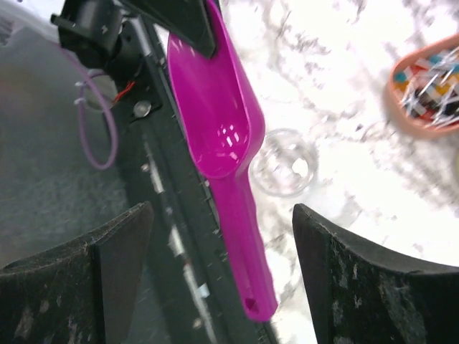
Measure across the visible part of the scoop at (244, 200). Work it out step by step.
True size ≈ 19.3 cm
Edge pixels: (205, 58), (275, 309)
Apparent size = √((275 - 205)² + (309 - 58)²) = 261 px
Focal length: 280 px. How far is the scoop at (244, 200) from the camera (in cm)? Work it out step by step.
Distance = focal length × true size / apparent size = 280 × 19.3 / 261 = 20.7 cm
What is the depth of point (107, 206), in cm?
45.4
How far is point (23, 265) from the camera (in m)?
0.076
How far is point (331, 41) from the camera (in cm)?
40.5
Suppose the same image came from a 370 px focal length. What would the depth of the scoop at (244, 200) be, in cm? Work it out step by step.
Distance = focal length × true size / apparent size = 370 × 19.3 / 261 = 27.4 cm
